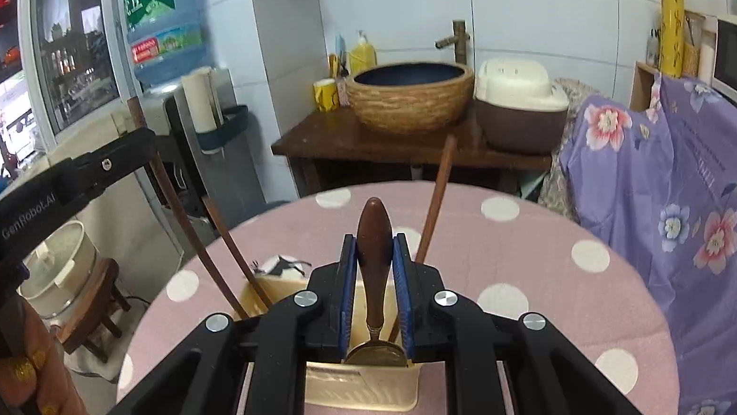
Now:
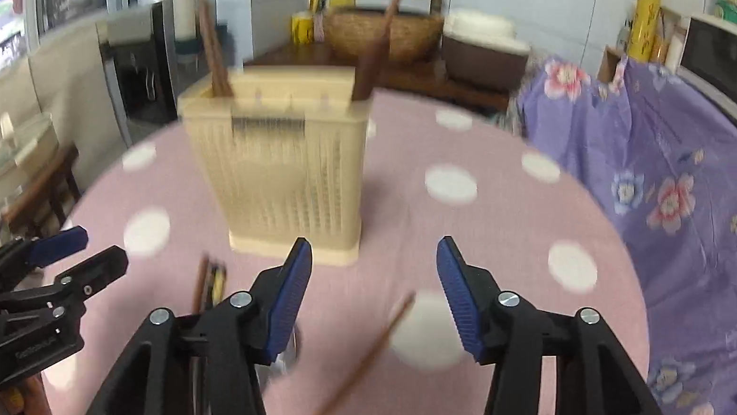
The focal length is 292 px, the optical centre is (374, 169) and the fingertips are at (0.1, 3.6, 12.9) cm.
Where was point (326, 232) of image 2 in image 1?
[386, 398]
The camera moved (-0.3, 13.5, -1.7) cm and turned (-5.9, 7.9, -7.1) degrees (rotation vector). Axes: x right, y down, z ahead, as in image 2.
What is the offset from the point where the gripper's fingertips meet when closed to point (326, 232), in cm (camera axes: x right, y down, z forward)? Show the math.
Same point in image 1: (386, 398)
Lens distortion: too large to triangulate
Estimated depth ≈ 24.5 cm
Right of the camera ≈ -4.1 cm
Down from the camera ≈ 5.5 cm
From the fingertips = (right, down, depth) - fingertips = (-4.1, 5.5, 24.5) - (0.1, 3.6, 12.9) = (-4.2, 1.9, 11.6) cm
Would closing now pinch that exact spot? no
